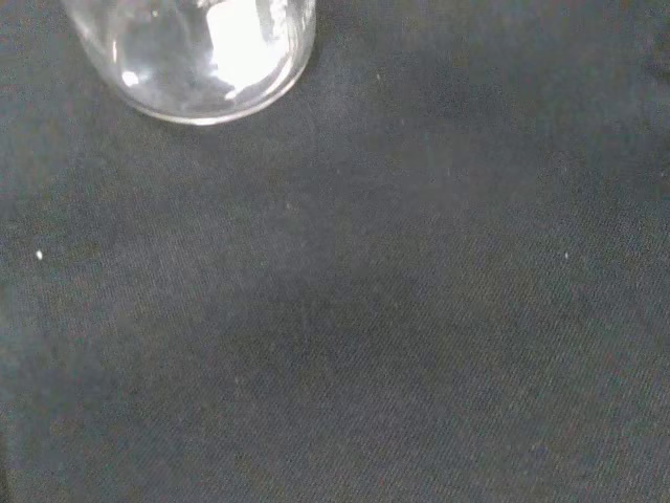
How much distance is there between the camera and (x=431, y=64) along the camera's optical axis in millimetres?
188

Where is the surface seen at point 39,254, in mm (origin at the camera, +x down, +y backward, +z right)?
(0, -159, -73)

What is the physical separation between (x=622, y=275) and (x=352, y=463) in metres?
0.081

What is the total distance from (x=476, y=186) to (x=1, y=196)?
12.3 centimetres

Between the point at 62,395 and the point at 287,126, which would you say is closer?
the point at 62,395

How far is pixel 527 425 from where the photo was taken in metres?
0.143

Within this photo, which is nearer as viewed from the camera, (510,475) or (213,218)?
(510,475)

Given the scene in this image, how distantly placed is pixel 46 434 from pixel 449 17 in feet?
0.519

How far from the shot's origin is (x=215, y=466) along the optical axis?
13.8 centimetres

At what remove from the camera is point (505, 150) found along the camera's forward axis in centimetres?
17.6

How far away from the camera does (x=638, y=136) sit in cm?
17.9

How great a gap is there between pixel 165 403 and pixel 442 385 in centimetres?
6.2

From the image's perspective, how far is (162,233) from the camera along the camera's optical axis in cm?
16.2

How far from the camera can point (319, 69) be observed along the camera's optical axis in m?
0.186

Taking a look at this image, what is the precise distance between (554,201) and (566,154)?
0.63 inches

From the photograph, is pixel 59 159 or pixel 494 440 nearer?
pixel 494 440

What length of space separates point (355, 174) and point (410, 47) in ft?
0.157

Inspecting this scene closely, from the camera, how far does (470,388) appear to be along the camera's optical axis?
0.147 metres

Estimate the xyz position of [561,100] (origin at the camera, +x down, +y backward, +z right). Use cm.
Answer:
(-4.3, -18.4, 6.4)

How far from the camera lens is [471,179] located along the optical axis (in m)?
0.171

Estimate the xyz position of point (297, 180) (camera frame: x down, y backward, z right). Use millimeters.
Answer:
(-19, -170, -11)
